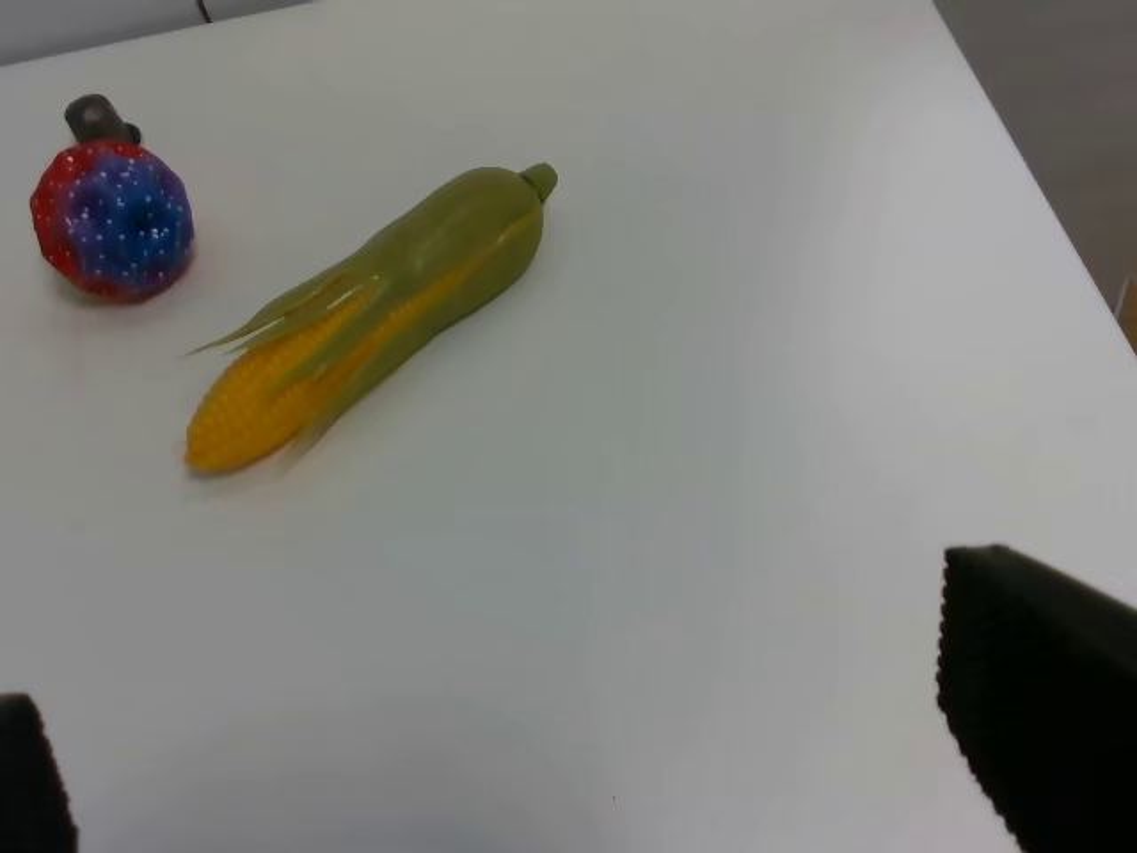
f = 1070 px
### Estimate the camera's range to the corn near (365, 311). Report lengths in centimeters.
41.8 centimeters

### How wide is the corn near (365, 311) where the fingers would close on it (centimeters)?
4.8 centimeters

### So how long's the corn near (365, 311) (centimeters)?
17.7 centimeters

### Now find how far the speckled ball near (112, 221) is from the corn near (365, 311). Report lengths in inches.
4.6 inches

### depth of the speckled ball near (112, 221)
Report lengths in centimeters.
44.4 centimeters

